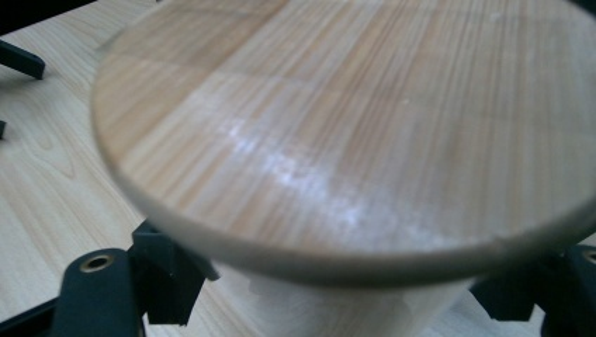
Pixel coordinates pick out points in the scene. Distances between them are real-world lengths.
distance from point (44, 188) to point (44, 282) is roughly 100 mm
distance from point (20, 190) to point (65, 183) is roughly 39 mm
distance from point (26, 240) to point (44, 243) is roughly 16 mm
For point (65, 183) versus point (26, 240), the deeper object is point (65, 183).
